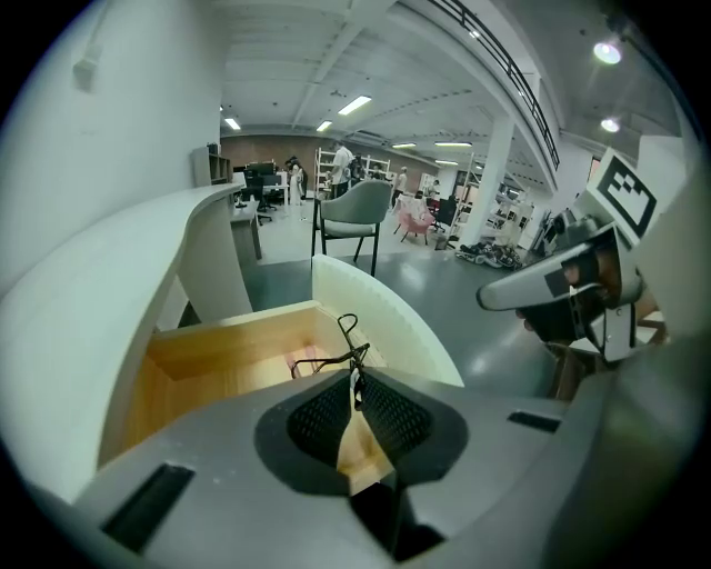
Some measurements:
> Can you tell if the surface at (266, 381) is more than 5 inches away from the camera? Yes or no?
Yes.
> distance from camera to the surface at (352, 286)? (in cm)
Approximately 20.2 centimetres.
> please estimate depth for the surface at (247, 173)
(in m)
Approximately 2.533 metres.
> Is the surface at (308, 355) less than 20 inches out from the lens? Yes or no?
Yes.
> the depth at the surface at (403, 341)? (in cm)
Approximately 15.3 centimetres.
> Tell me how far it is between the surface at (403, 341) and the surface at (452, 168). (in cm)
Approximately 729.0 centimetres.
